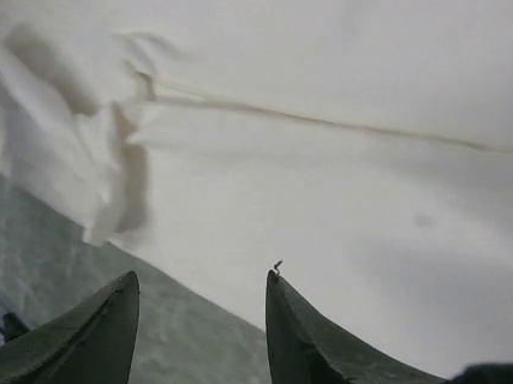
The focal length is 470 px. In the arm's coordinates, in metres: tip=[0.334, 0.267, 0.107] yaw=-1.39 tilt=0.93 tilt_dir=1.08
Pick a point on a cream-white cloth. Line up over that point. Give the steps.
Cream-white cloth: pixel (236, 108)
Going straight down, the gripper lands at: (353, 218)
Error right in the image ≈ -0.069 m
Error up in the image ≈ 0.042 m
Image right, in the arm's axes = (cos(yaw), sin(yaw)) = (cos(-1.39), sin(-1.39)) = (0.180, -0.984)
Image up, in the arm's axes = (-sin(yaw), cos(yaw)) = (0.984, 0.180)
Move = error right × image right + error up × image up = -0.069 × (0.180, -0.984) + 0.042 × (0.984, 0.180) = (0.029, 0.075) m
Target = tip + move = (0.334, 0.267) + (0.029, 0.075) = (0.363, 0.342) m
Distance to move = √(0.029² + 0.075²) = 0.080 m
Lined up before the move (within 0.02 m)? 0.080 ≥ 0.02, so no
